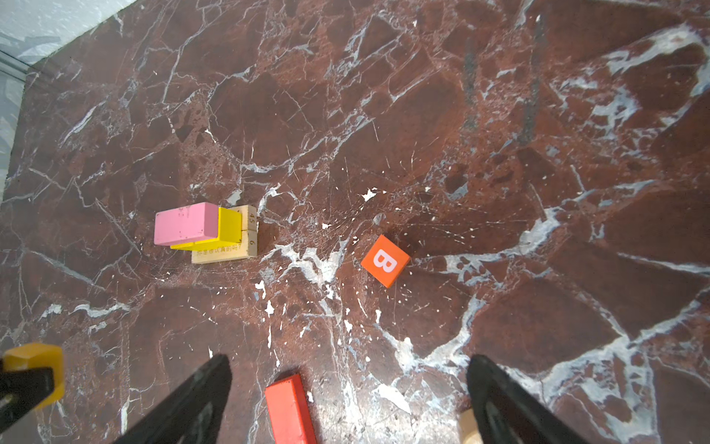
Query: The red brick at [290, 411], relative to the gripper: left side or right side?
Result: Left, that's it.
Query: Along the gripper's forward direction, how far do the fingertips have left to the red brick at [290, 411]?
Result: 6.0 centimetres or so.
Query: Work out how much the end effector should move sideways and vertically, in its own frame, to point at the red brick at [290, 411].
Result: Move 4.5 centimetres left and 13.9 centimetres down.
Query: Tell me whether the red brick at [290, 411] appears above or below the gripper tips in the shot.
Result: The red brick at [290, 411] appears below the gripper tips in the shot.
